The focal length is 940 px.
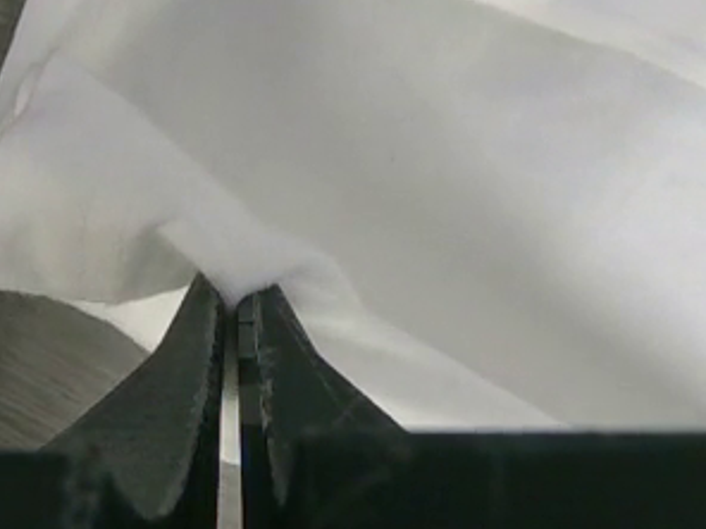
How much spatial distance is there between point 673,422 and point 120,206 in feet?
0.458

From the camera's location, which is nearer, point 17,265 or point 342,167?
point 17,265

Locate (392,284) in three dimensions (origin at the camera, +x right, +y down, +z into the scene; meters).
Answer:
(0.008, 0.004, 0.215)

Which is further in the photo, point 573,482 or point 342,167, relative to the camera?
point 342,167

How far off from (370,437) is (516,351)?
7.36 inches

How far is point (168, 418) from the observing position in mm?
89

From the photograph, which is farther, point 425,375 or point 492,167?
point 425,375

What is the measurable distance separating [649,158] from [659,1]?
0.105ft

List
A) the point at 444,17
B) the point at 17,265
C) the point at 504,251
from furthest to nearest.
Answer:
the point at 504,251 > the point at 444,17 > the point at 17,265

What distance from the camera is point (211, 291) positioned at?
0.446 ft

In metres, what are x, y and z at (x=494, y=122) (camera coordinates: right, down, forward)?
(0.029, -0.029, 0.193)

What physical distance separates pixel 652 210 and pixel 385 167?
0.181 feet

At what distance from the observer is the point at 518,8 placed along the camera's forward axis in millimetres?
181

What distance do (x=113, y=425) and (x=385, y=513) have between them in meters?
0.058

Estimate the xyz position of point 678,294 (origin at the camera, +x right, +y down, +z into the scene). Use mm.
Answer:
(68, 6, 207)

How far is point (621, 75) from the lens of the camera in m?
0.185

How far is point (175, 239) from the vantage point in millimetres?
146

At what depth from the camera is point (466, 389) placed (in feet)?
0.729

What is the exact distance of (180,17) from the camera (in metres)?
0.191

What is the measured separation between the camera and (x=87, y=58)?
0.197 metres

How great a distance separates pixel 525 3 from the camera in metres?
0.180

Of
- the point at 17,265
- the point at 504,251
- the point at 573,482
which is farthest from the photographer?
the point at 504,251
